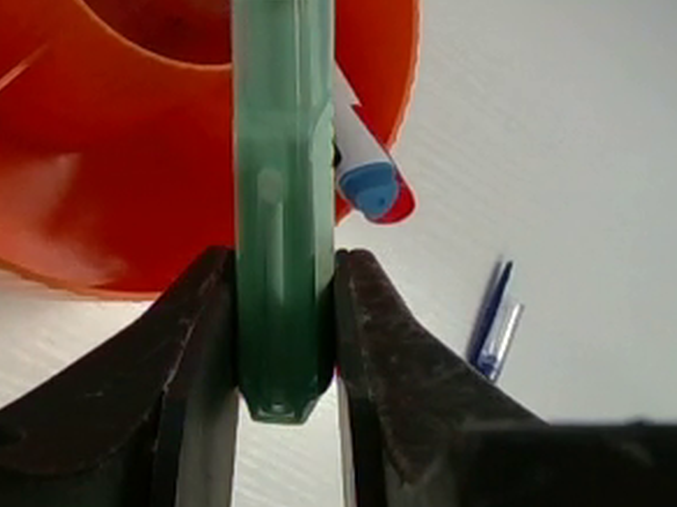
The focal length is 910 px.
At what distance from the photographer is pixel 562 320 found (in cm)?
37.9

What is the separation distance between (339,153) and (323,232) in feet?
0.234

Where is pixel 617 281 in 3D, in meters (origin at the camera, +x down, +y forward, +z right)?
(0.012, 0.398, 0.121)

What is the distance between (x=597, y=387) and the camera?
386 mm

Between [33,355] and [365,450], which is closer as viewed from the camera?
[365,450]

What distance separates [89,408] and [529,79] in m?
0.326

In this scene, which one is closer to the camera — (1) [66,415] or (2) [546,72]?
(1) [66,415]

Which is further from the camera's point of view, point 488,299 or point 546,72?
point 546,72

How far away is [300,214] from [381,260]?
8.57 inches

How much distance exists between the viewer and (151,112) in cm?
19.4

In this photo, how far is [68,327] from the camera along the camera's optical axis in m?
0.270

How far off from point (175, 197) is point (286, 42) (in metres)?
0.162

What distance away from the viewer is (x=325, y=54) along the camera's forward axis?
0.369 feet

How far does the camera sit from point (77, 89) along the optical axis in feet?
0.606

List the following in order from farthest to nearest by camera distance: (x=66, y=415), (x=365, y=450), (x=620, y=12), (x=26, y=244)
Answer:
(x=620, y=12) → (x=26, y=244) → (x=66, y=415) → (x=365, y=450)

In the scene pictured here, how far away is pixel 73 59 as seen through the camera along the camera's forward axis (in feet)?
0.572

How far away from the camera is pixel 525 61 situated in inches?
14.90

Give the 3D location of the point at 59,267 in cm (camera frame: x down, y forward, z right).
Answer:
(0.4, 25.3, -7.8)

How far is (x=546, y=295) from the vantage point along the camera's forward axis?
37.5 cm

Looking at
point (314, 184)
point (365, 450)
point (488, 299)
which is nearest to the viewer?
point (365, 450)

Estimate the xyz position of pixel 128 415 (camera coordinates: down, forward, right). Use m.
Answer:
(0.014, 0.081, -0.018)

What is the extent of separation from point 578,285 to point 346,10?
0.192 m
